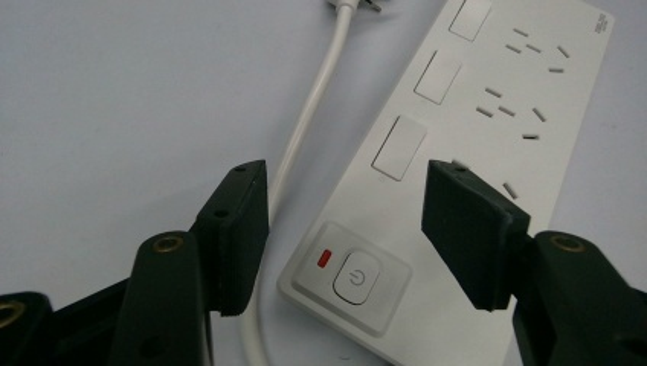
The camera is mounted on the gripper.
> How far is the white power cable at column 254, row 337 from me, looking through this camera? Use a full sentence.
Seen from the camera, the white power cable at column 254, row 337 lies at a depth of 13.2 cm.
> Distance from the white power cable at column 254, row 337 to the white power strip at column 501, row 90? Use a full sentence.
From the white power strip at column 501, row 90 to the white power cable at column 254, row 337 it is 15.7 cm.
